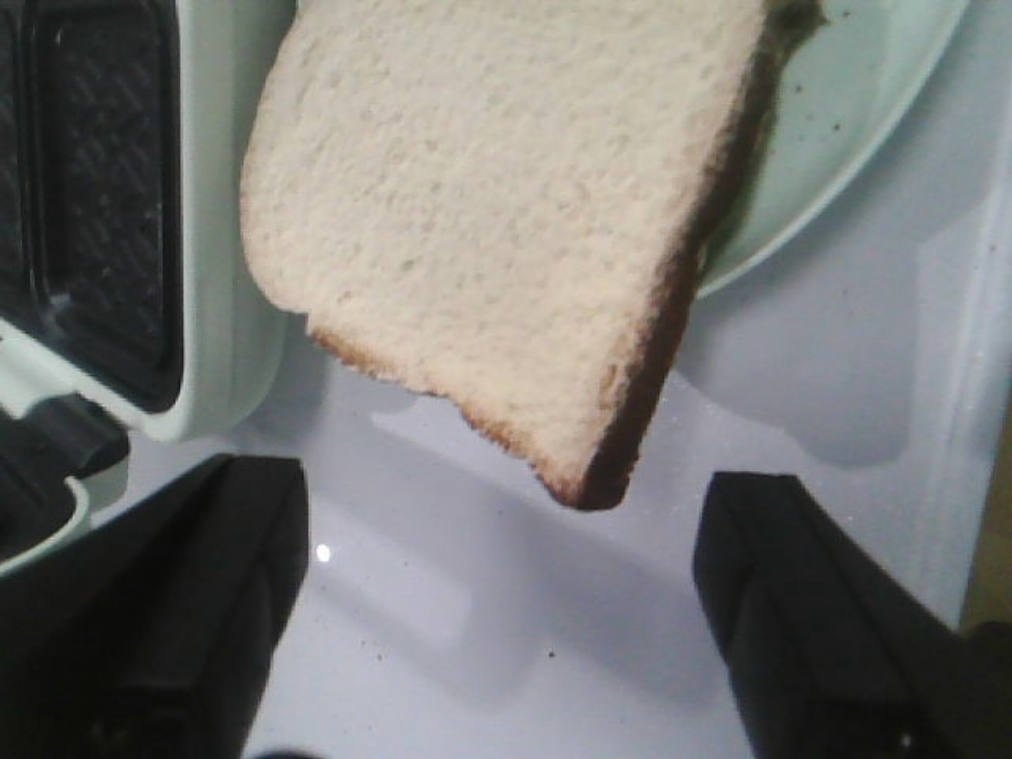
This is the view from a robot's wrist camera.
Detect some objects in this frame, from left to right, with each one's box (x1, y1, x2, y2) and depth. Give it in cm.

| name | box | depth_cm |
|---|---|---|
| white bread slice | [242, 0, 821, 508] | 17.2 |
| pale green plate | [700, 0, 968, 296] | 15.4 |

